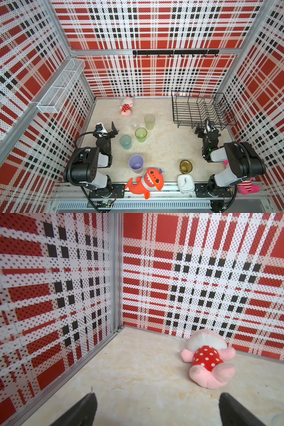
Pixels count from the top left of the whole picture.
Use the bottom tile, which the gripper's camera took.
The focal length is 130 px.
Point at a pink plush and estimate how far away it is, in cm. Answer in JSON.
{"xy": [207, 360], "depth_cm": 30.5}
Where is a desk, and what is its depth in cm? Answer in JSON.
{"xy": [140, 372], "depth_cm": 32.9}
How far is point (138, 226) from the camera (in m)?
0.43
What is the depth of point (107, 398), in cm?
25.9
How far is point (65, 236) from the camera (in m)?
0.29
